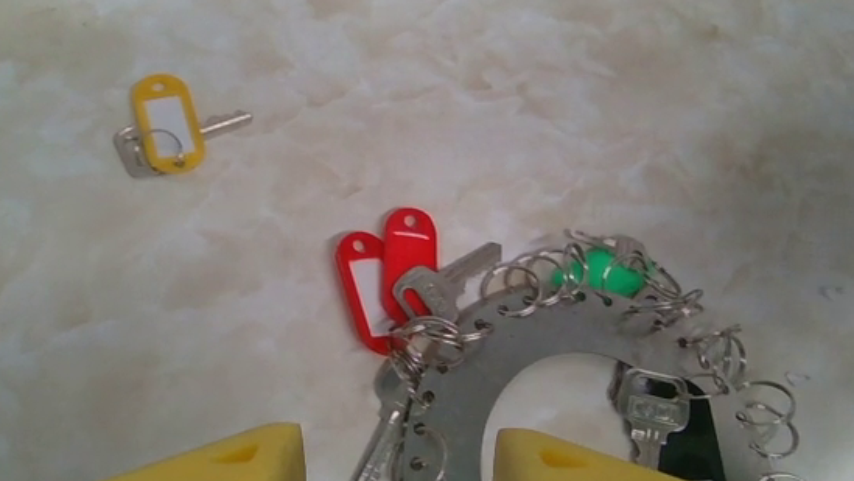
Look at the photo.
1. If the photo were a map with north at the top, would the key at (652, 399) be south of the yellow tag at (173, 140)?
Yes.
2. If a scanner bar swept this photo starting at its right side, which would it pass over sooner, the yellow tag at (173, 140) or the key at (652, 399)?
The key.
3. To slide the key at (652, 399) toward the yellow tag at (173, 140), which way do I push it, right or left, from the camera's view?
Left.
